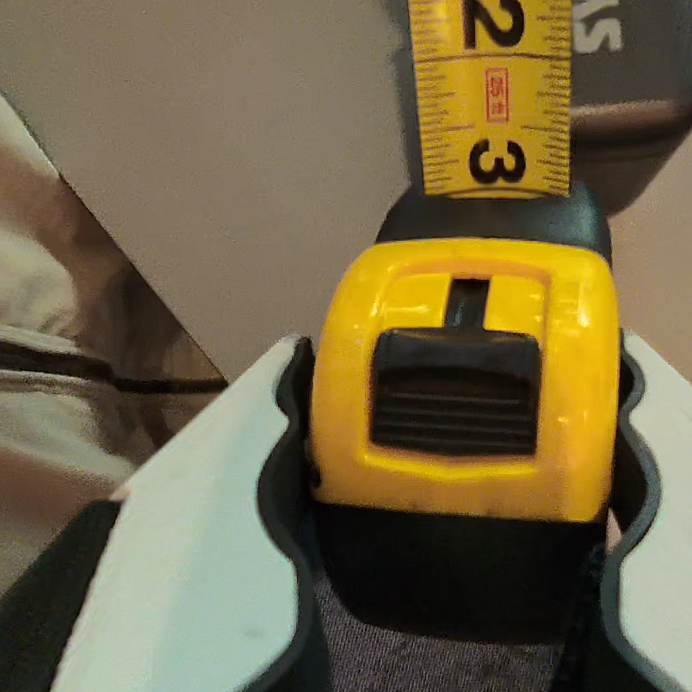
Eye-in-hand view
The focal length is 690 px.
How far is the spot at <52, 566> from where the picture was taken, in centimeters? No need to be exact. Roughly 9 centimeters.
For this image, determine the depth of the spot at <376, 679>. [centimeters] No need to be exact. Roughly 120 centimeters.
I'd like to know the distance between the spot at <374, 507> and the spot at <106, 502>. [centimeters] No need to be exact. Roughly 4 centimeters.
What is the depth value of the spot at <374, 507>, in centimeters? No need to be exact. Roughly 10 centimeters.
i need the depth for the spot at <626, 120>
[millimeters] Roughly 148 millimeters.
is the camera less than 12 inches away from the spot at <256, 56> Yes.
